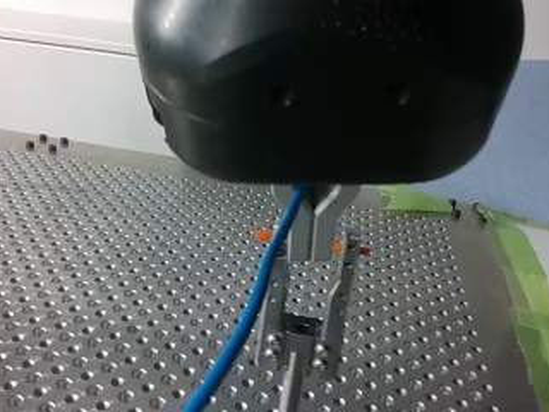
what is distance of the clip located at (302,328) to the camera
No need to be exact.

approximately 0.20 m

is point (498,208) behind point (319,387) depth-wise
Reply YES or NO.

YES

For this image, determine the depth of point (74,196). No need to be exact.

approximately 0.55 m

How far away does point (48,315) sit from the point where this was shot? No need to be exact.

approximately 0.38 m

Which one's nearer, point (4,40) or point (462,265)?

point (462,265)

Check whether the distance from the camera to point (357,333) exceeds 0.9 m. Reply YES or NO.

NO

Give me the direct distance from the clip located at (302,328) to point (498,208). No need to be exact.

approximately 0.54 m

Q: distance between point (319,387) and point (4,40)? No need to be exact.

approximately 1.09 m

